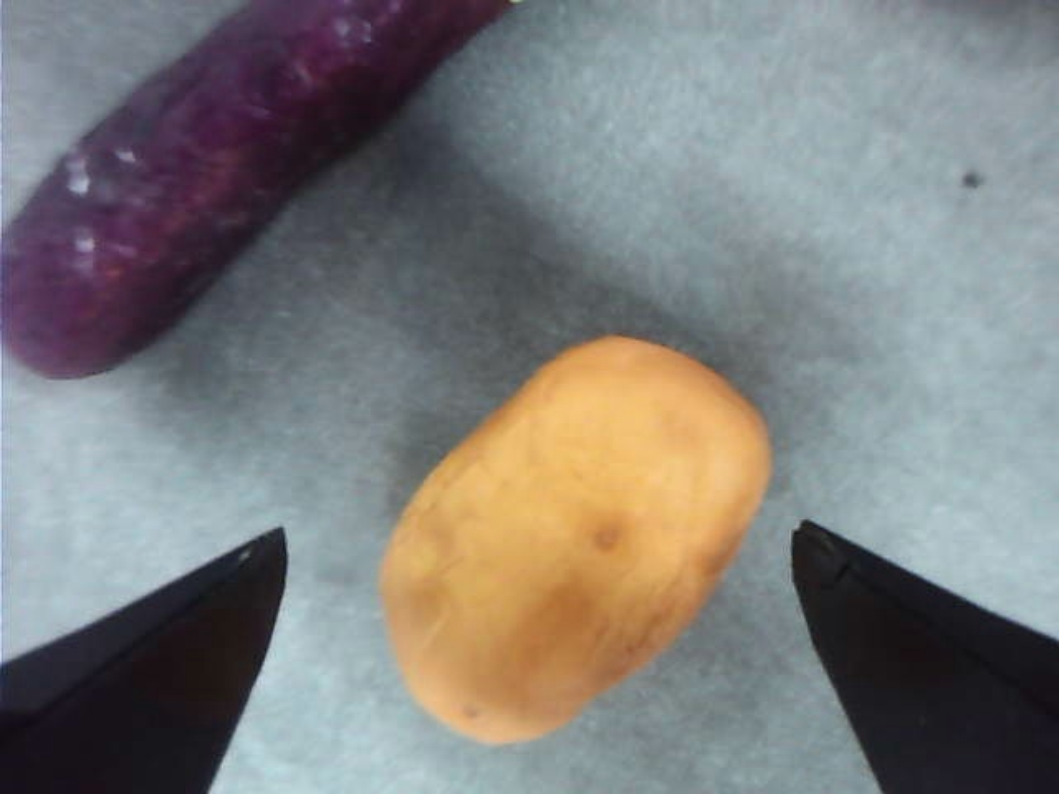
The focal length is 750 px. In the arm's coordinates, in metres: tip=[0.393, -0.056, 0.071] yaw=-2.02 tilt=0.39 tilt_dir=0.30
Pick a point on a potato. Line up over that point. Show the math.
Potato: at (579, 533)
Going straight down, the gripper lands at: (541, 550)
Offset right in the image ≈ 0.006 m
Offset up in the image ≈ 0.003 m
Image right, in the arm's axes = (cos(yaw), sin(yaw)) = (cos(-2.02), sin(-2.02)) = (-0.434, -0.901)
Image up, in the arm's axes = (-sin(yaw), cos(yaw)) = (0.901, -0.434)
Move = offset right · image right + offset up · image up = 0.006 · (-0.434, -0.901) + 0.003 · (0.901, -0.434) = (0.000, -0.007) m
New position = tip + move = (0.393, -0.056) + (0.000, -0.007) = (0.393, -0.063) m
Length of the move = √(0.000² + (-0.007)²) = 0.007 m
Already lined up (within 0.02 m)? 0.007 < 0.02, so yes
